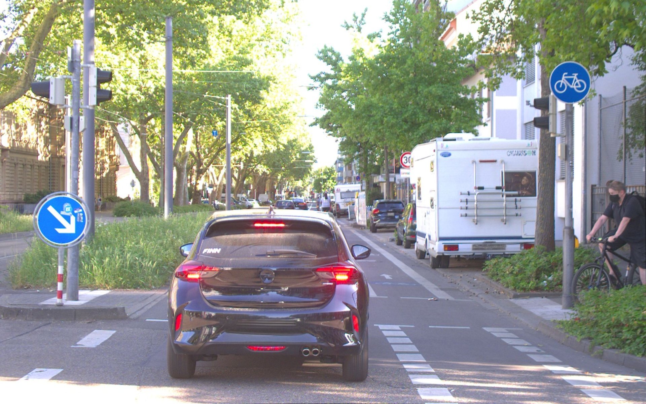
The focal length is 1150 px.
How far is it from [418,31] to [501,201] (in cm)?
1885

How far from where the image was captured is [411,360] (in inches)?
457

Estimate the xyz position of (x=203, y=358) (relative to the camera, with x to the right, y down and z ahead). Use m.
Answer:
(-0.91, 1.23, 8.89)

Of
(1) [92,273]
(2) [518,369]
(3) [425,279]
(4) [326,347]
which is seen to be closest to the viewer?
(4) [326,347]

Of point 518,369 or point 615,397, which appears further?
point 518,369

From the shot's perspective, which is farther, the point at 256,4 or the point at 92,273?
the point at 256,4

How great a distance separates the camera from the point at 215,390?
9.51m

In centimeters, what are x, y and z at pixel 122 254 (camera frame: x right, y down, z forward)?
(-331, 94, 1931)

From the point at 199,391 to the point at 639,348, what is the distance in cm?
464

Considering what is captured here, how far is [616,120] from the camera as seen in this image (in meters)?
34.9

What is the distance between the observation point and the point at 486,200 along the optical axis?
24.1 m

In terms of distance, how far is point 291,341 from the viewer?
29.0 ft

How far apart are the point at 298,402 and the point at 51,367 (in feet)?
9.06

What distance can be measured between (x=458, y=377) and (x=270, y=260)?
2539 millimetres

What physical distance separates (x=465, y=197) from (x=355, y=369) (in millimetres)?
15411

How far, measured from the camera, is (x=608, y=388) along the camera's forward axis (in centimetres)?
1017

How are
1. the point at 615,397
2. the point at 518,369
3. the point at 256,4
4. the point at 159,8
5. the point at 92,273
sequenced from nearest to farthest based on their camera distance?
1. the point at 615,397
2. the point at 518,369
3. the point at 92,273
4. the point at 159,8
5. the point at 256,4

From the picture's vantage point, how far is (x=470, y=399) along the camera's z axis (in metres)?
9.29

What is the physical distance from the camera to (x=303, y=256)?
904 cm

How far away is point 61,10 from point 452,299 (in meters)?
30.8

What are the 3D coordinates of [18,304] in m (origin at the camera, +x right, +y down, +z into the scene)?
(-4.29, 1.49, 16.34)

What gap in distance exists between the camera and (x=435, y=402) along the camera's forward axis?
925cm

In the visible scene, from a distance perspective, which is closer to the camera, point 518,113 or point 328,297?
point 328,297
